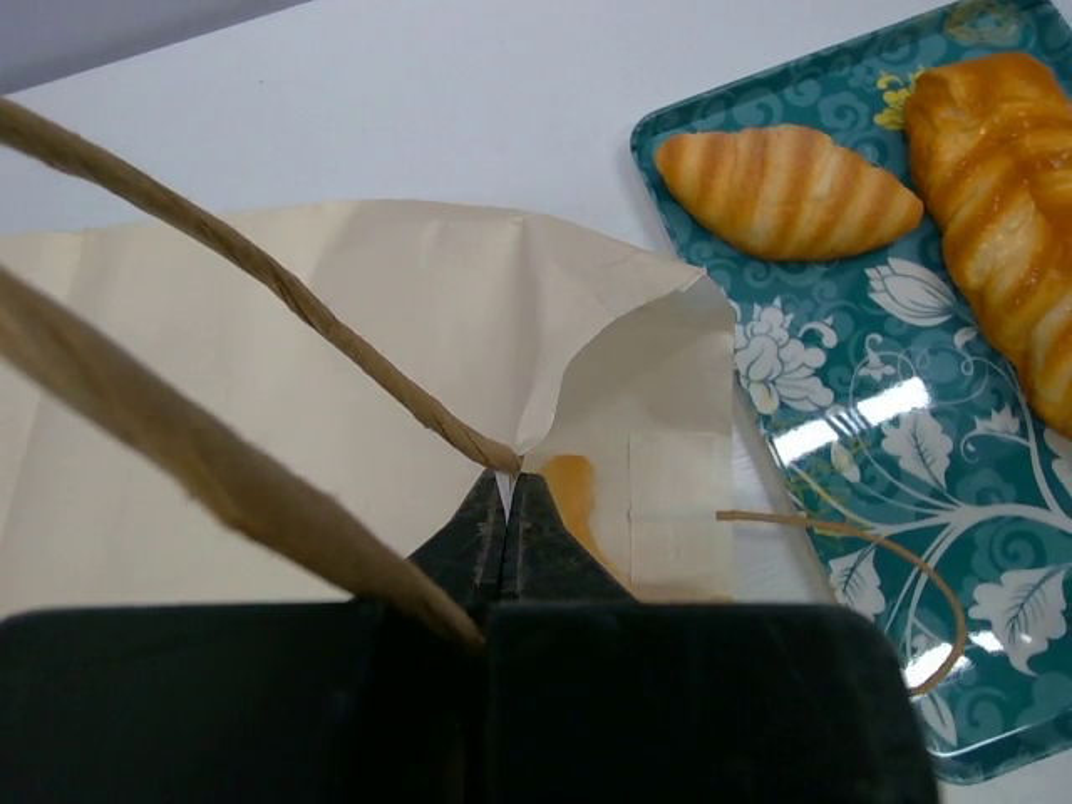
The real width of the croissant at (779, 191) is roughly 6.7 centimetres.
The length of the croissant at (779, 191) is about 12.3 centimetres.
